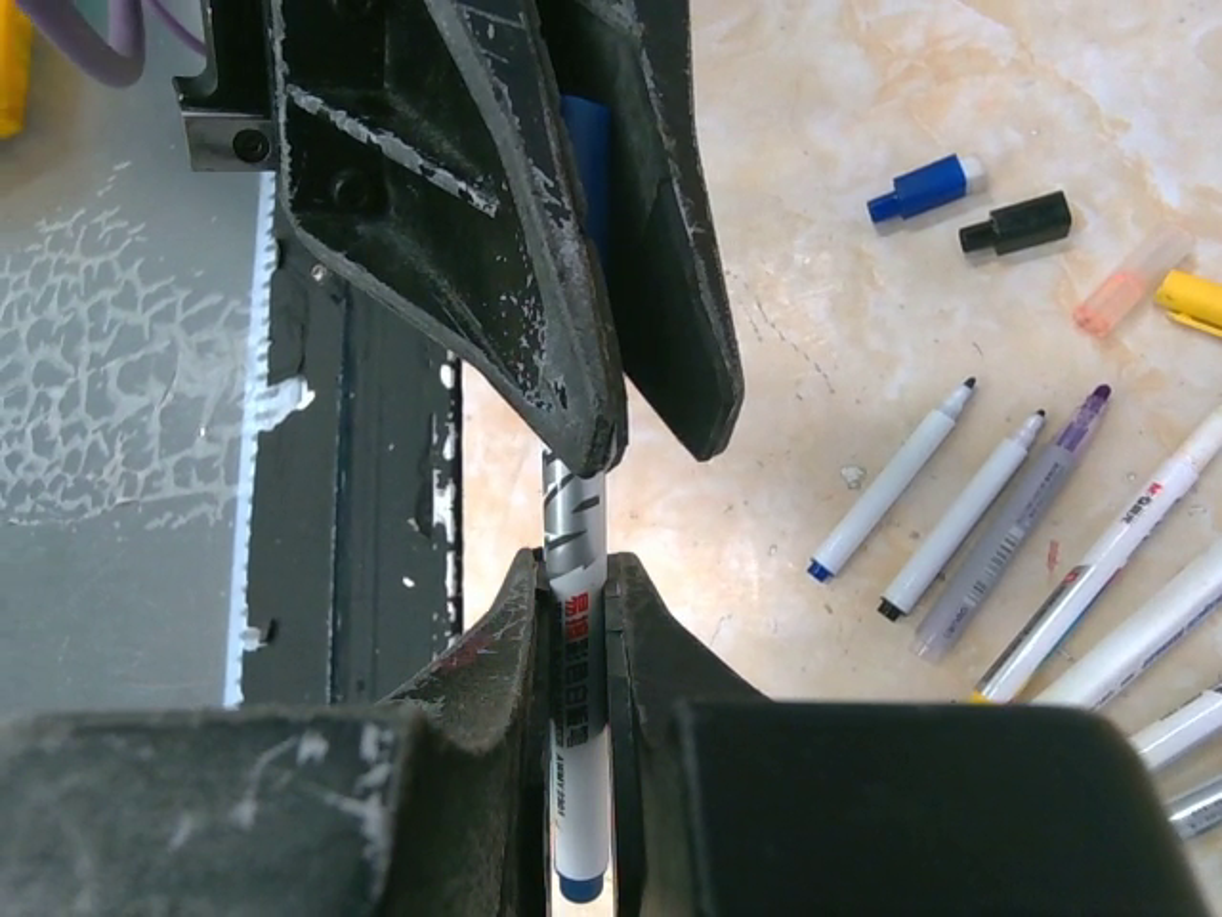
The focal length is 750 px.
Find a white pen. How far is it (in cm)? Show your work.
Location: (936, 428)
Edge pixels: (814, 578), (974, 378)
Span in pixels = √((974 − 814)² + (578 − 378)²) = 256 px
Actual span ≈ 8.7 cm
Depth = focal length × actual span ÷ span in pixels = 750 × 8.7 ÷ 256 = 25.5 cm
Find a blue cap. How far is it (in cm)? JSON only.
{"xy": [579, 889], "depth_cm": 12.8}
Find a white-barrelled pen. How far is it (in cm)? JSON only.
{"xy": [1190, 597], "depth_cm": 21.4}
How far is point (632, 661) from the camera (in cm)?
9.0
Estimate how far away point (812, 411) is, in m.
0.279
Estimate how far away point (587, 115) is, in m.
0.106
